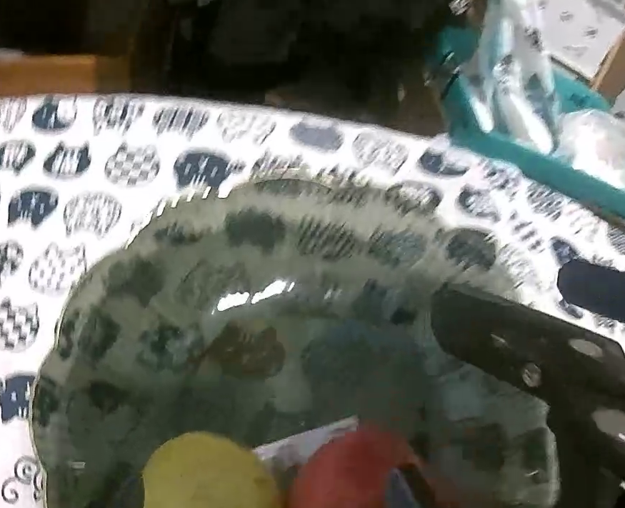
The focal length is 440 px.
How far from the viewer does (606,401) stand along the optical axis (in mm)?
57

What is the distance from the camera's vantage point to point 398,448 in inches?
6.30

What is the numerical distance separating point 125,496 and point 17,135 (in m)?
0.323

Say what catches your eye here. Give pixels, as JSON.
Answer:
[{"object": "glass plate", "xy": [151, 244]}]

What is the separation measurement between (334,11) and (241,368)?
50.0 centimetres

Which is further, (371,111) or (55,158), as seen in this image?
(371,111)

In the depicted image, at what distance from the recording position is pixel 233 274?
251mm

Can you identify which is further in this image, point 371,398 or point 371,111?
point 371,111

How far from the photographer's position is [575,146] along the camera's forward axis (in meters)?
0.518

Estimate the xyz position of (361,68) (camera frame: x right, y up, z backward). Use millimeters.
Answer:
(78, 287, -629)

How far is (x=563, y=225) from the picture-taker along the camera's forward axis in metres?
0.348

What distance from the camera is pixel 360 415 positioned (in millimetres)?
220

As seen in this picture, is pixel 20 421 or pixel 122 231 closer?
pixel 20 421

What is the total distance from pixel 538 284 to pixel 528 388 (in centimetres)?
24.4

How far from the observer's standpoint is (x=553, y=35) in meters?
0.619

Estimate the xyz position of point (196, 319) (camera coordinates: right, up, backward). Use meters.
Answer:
(-0.066, -0.036, -0.240)

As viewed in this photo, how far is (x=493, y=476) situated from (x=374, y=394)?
0.263ft

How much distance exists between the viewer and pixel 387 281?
0.255 metres
